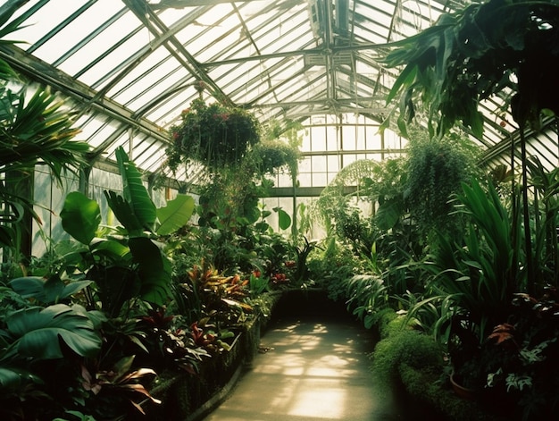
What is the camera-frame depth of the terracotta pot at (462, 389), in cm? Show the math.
Edges: (449, 376), (476, 397)
True span parallel to the image plane ~ 17.6 cm
Span in pixels = sqrt((476 - 449)**2 + (397 - 376)**2) = 34 px
Focal length ~ 480 px
Depth = focal length * true span / span in pixels = 480 * 17.6 / 34 = 248.5 cm
